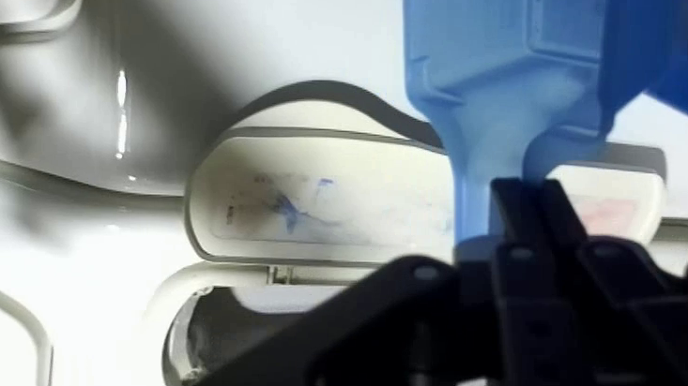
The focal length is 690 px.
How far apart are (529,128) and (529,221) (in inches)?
1.02

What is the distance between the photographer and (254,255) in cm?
41.1

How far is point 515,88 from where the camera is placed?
0.511ft

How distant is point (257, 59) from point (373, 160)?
3.36 inches

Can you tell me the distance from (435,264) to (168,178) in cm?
29.8

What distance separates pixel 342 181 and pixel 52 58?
16.9 cm

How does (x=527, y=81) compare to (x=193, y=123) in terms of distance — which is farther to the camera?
(x=193, y=123)

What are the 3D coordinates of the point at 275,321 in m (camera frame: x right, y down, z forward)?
(-0.047, 0.090, 0.497)

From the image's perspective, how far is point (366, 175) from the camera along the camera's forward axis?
0.40 m

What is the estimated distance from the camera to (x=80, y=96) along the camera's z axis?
384 millimetres

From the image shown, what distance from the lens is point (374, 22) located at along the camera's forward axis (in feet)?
1.24

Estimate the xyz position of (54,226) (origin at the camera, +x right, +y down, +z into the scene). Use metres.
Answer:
(-0.164, 0.018, 0.412)

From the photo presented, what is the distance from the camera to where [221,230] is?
39.9 centimetres

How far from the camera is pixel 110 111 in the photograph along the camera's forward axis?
1.260ft

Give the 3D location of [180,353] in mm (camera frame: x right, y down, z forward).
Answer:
(-98, 97, 440)

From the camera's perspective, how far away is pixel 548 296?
107 millimetres

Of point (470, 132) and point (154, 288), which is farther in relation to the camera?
point (154, 288)

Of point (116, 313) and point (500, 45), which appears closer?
point (500, 45)

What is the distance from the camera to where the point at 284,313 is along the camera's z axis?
0.49 meters

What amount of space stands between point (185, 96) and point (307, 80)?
0.07m

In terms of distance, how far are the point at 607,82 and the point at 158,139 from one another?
288mm
